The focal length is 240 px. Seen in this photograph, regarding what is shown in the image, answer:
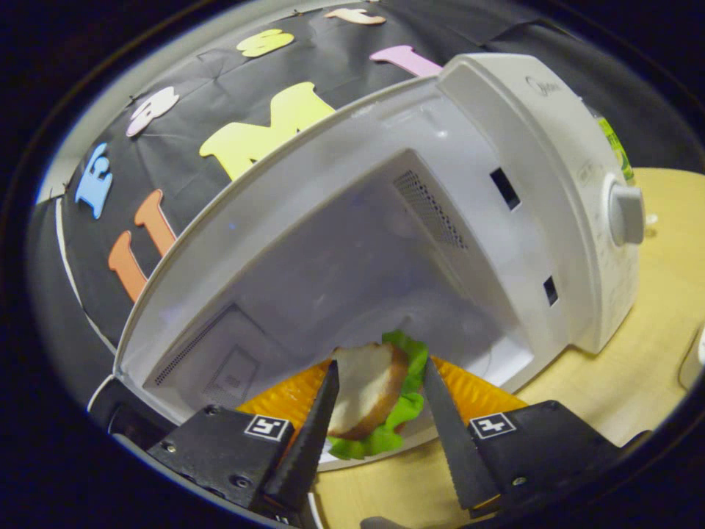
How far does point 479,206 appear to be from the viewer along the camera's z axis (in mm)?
84

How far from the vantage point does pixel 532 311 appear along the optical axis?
102 mm

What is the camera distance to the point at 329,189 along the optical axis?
3.09 inches

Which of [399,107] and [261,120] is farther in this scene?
[261,120]

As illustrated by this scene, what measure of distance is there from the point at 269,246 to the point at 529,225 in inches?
4.48

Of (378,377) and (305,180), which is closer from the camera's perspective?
(305,180)

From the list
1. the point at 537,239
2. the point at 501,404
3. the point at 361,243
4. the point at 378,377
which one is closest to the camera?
the point at 501,404

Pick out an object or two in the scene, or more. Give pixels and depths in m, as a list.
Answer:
- microwave oven (487,213): 0.085 m
- sandwich (374,397): 0.105 m

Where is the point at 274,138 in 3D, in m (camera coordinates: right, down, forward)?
(-0.190, -0.333, 0.454)

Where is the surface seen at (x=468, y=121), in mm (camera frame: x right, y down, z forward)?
(45, -67, 70)

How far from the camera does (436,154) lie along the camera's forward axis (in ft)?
0.249

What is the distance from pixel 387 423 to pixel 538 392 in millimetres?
141

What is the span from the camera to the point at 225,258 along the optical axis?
0.083 m

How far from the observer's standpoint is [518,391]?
136 millimetres

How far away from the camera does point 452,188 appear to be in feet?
0.266

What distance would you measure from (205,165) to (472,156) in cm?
60.0

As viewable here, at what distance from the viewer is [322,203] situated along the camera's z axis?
0.263 ft
